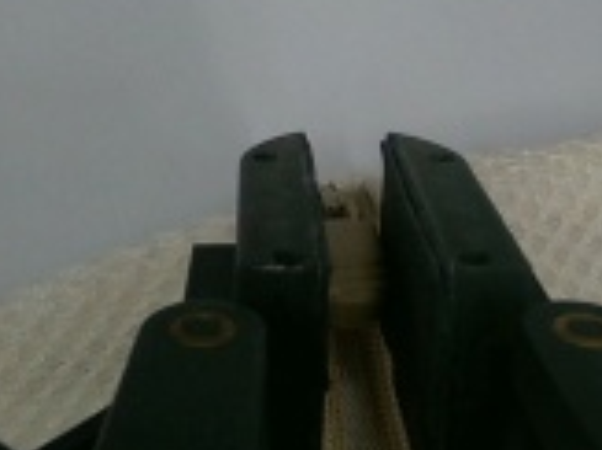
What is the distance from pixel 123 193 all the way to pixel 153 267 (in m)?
0.02

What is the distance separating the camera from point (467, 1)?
13.3 cm

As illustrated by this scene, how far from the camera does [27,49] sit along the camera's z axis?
13.1 centimetres

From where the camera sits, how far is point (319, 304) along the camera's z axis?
7.6cm

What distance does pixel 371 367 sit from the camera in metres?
0.10

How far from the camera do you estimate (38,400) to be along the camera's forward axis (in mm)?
112

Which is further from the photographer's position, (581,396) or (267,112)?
(267,112)

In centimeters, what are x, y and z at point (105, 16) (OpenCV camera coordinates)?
(-3.3, -3.5, 13.2)

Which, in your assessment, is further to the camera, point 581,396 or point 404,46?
point 404,46

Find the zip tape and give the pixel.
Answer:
(349,263)

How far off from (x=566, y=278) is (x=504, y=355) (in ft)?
0.15

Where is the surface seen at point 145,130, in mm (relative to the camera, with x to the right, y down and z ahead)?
(-25, -16, 130)

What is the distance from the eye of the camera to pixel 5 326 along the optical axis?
4.48 inches

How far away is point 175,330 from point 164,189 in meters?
0.06

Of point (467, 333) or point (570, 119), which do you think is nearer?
point (467, 333)

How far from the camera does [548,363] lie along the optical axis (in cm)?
6.6

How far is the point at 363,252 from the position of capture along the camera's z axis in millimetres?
95
